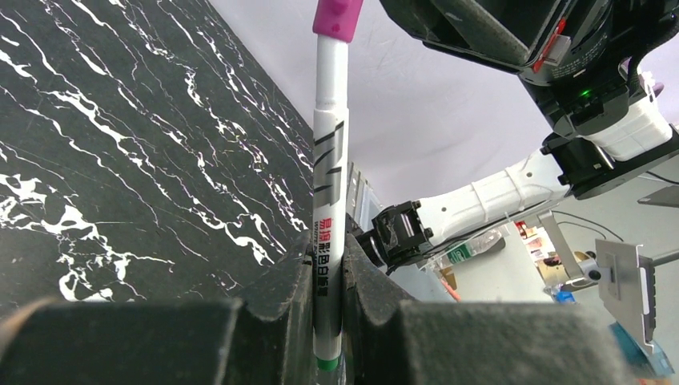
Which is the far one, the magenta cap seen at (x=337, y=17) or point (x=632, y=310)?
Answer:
point (x=632, y=310)
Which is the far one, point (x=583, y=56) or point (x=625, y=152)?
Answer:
point (x=625, y=152)
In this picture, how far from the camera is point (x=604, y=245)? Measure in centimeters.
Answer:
~81.6cm
